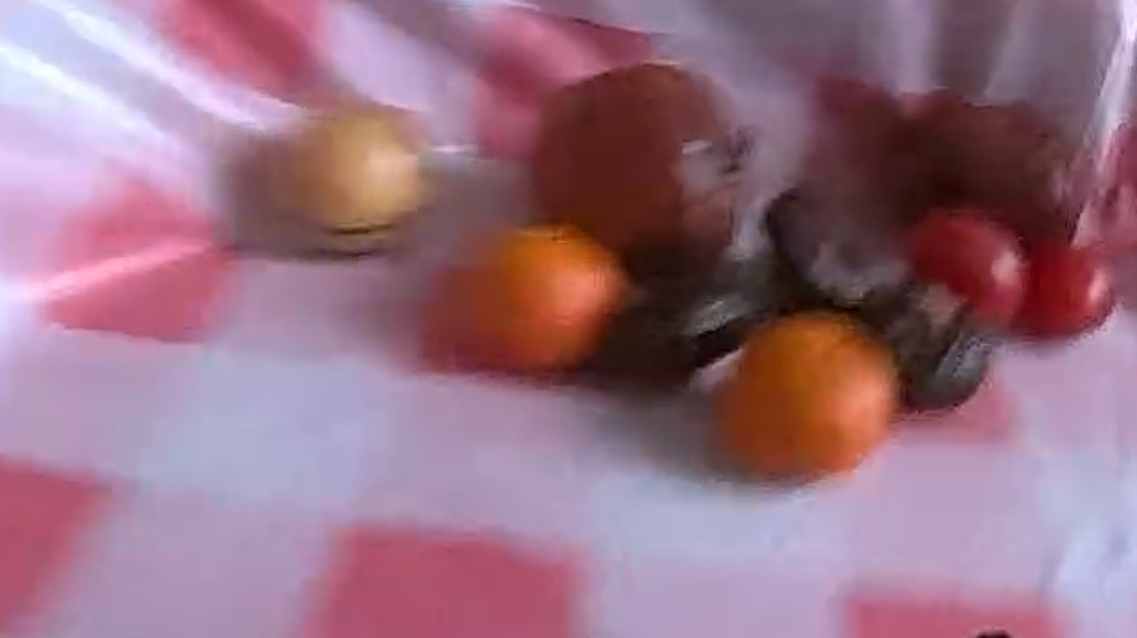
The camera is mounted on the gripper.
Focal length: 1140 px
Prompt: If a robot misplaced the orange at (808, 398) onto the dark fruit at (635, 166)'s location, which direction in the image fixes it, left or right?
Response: right

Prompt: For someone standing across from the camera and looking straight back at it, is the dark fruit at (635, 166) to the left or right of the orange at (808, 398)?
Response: right

